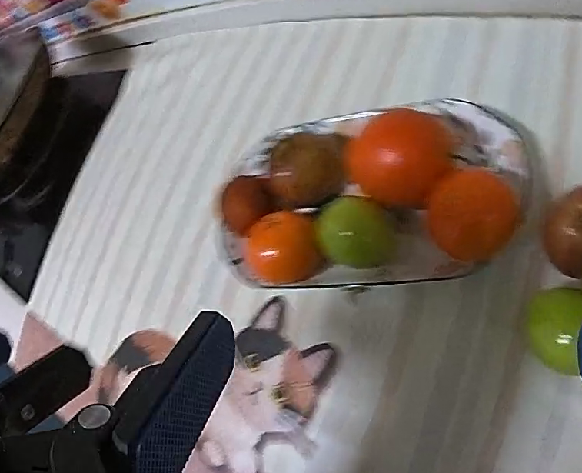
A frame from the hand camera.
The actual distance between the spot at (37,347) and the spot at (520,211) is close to six hundred nineteen millimetres.
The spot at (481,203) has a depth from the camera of two hundred eighty-three millimetres.
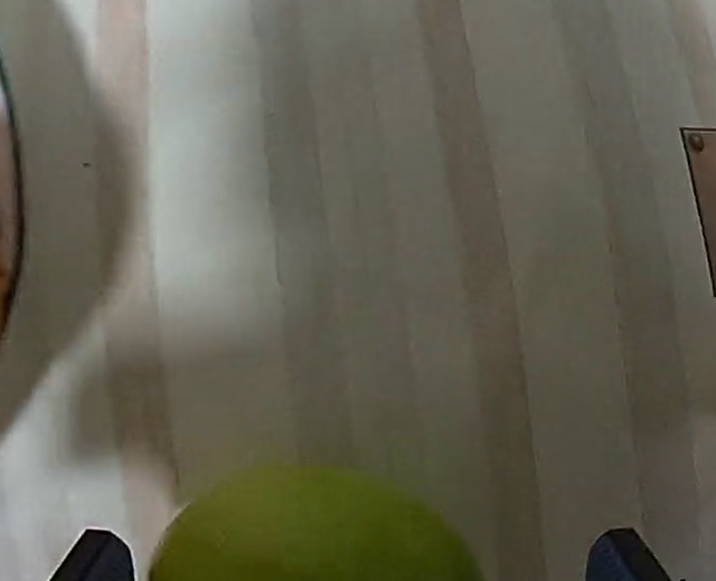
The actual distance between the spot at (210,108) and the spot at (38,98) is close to forty-five millimetres.
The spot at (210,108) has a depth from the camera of one hundred fifty-eight millimetres.
